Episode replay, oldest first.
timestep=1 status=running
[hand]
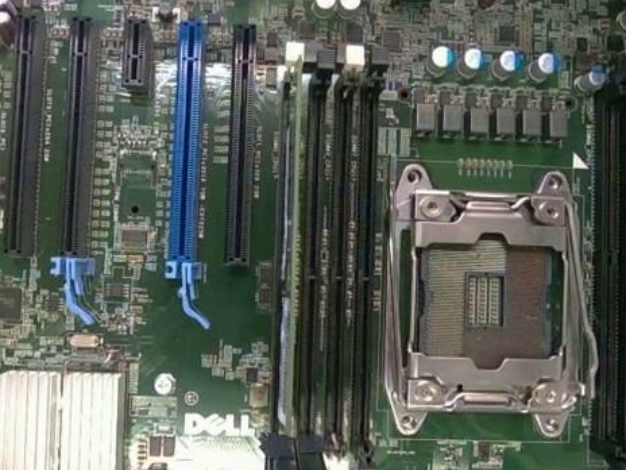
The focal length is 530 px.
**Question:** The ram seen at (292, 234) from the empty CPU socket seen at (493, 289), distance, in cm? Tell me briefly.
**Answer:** Roughly 8.1 cm.

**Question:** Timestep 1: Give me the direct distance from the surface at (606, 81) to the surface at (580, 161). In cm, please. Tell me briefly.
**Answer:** About 3.3 cm apart.

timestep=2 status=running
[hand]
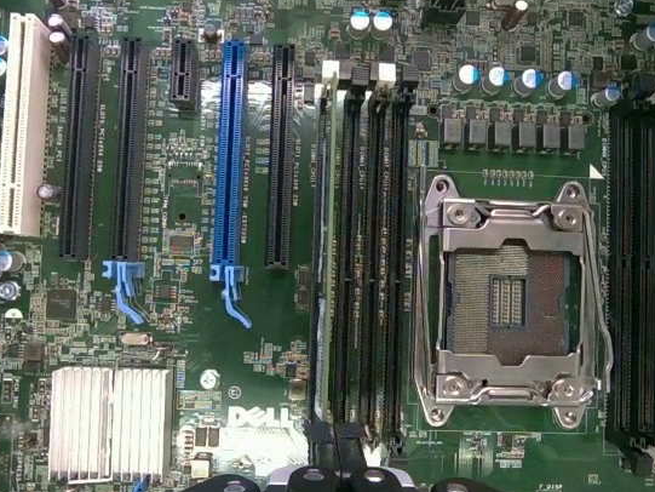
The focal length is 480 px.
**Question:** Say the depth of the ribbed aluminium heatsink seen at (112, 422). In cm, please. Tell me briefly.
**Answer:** It's 18.0 cm away.

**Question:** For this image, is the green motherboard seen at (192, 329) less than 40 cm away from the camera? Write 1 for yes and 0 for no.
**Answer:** 1

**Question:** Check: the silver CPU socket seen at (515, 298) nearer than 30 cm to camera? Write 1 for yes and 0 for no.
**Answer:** 1

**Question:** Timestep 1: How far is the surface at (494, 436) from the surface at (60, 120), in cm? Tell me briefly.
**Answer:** The distance is about 20.9 cm.

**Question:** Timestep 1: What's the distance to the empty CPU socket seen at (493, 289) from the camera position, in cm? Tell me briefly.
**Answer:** Roughly 21.2 cm.

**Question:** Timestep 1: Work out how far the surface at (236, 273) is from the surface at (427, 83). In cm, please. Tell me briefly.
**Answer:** That's roughly 10.7 cm.

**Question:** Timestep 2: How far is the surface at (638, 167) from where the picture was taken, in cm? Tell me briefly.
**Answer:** Depth: 20.8 cm.

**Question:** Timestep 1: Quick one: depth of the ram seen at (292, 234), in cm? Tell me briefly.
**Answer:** Approximately 20.4 cm.

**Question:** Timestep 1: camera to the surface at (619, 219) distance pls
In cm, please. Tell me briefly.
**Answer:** Somewhere near 22.1 cm.

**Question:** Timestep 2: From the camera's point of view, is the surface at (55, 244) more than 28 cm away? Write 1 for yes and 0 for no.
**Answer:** 0

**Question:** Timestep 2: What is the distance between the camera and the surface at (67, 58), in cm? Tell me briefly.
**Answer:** Around 19.5 cm.

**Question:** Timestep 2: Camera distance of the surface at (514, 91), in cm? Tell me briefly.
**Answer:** Approximately 20.9 cm.

